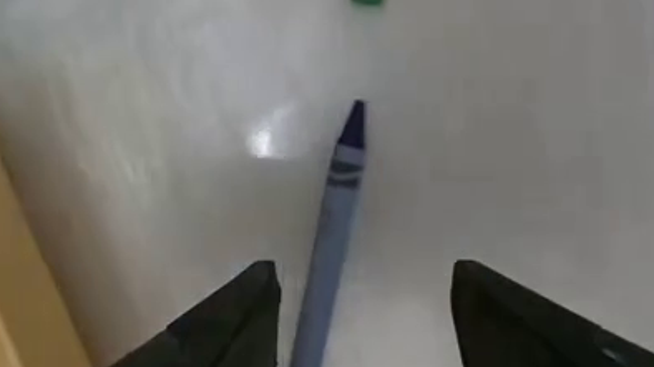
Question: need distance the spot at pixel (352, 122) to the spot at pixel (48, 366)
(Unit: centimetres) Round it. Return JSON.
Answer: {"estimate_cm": 9}

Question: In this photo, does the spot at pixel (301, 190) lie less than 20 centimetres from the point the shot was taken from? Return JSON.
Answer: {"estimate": true}

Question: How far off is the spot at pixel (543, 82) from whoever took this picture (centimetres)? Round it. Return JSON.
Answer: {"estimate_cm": 13}

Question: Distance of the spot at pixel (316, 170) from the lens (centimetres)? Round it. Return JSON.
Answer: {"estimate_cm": 14}

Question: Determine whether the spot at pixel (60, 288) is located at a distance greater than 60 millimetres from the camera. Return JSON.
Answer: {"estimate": true}

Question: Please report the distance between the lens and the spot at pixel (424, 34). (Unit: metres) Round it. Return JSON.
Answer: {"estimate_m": 0.13}

